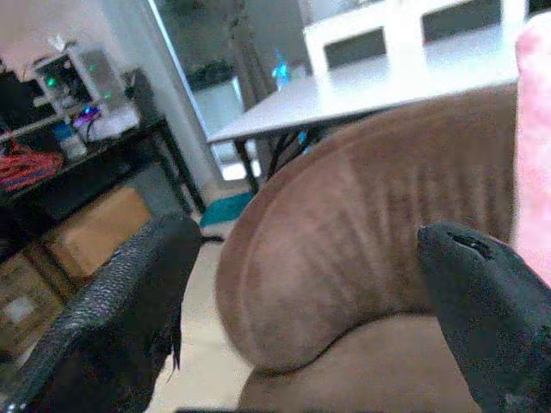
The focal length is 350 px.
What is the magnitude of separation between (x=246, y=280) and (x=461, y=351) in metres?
0.541

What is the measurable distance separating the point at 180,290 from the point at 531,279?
0.246ft

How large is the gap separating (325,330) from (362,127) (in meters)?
0.399

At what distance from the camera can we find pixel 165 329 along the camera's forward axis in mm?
76

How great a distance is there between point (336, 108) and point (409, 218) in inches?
13.71

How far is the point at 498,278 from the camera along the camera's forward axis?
0.069 metres

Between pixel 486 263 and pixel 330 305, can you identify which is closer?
pixel 486 263

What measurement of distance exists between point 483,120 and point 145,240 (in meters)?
0.631

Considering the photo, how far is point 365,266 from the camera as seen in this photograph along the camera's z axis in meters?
0.659

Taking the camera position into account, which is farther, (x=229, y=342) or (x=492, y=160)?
(x=229, y=342)

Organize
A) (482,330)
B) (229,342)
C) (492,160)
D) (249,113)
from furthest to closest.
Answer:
(249,113), (229,342), (492,160), (482,330)

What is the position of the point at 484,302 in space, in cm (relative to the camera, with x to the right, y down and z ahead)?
(4.1, 2.0, 7.1)

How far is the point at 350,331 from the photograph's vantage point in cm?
69.7

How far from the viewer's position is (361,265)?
0.658m

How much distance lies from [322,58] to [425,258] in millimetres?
1380

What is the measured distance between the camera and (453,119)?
59.8cm

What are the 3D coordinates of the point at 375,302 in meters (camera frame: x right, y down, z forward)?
(0.186, 0.188, 0.686)

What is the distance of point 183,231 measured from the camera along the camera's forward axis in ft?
0.293

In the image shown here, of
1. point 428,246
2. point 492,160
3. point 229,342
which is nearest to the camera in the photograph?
point 428,246

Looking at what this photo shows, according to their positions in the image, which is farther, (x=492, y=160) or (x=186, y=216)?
(x=492, y=160)

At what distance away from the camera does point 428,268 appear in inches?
3.76

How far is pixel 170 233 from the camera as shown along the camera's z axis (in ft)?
0.271

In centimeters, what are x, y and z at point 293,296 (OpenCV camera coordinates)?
(2.2, 16.0, 62.3)
